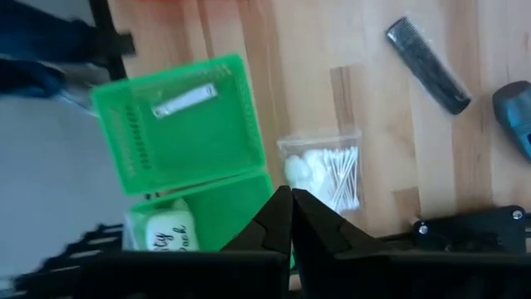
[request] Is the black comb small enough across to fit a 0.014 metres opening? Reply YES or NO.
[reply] NO
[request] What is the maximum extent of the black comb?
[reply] 0.126 metres or so.
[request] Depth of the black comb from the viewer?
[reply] The black comb sits about 0.299 metres away.
